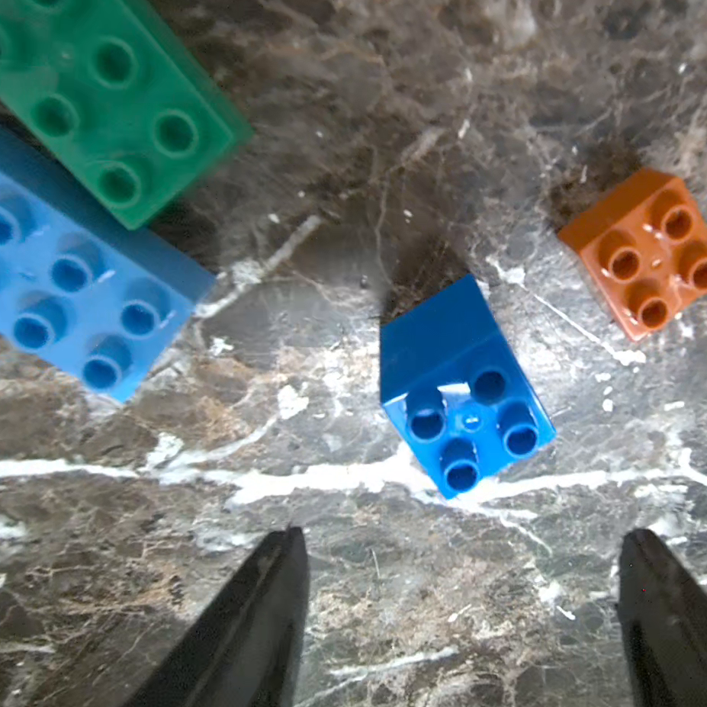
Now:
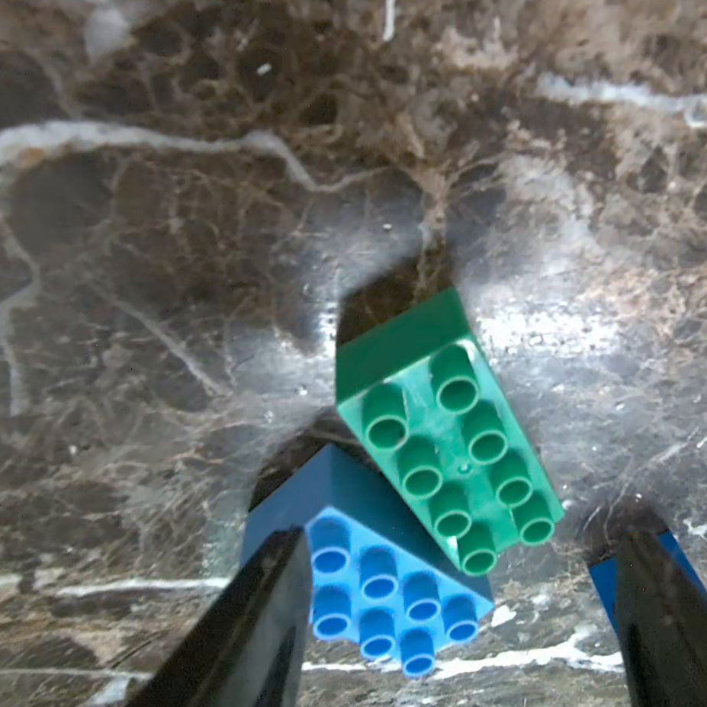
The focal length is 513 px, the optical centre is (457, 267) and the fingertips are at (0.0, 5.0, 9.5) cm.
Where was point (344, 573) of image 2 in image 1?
out of view
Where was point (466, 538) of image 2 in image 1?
[79, 141]
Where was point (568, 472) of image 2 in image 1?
[298, 171]
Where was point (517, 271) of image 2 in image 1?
out of view
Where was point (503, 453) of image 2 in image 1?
out of view
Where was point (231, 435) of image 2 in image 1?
out of view
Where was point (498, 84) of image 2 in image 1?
out of view
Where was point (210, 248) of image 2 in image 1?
out of view
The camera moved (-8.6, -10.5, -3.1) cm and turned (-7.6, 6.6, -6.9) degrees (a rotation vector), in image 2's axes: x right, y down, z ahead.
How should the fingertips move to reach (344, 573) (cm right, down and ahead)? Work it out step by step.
In image 1: out of view, so can't triangulate
Estimated depth: about 11.8 cm
Right of the camera: about -2.6 cm
Down from the camera: about 6.6 cm
From the fingertips = (right, down, depth) - fingertips = (-2.6, 6.6, 11.8) - (0.0, 5.0, 9.5) = (-2.6, 1.6, 2.3) cm
Is that point where the fingertips would close? no
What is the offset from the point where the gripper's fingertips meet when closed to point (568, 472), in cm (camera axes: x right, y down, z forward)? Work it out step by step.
In image 1: (298, 171)
Lens distortion: small
Corrected for the turn = (298, 171) rotated by (7.6, -6.6, 6.9) degrees = (241, 68)
Disparity in y = 68 - 472 = -404 px
Pixels from centre = 68 - 267 = -199 px
Depth = (focal length * move down - pixels from centre * move ahead) / disparity = (513 * (-10.5) - (-199) * (-3.1)) / (-404) = (-5386.5 - 616.9) / (-404) = -6003.4 / (-404) = 14.9 cm
Right of the camera: about 3.2 cm
Down from the camera: about 5.6 cm
From the fingertips = (right, down, depth) - fingertips = (3.2, 5.6, 14.9) - (0.0, 5.0, 9.5) = (3.2, 0.6, 5.4) cm
Is that point where the fingertips would close? no
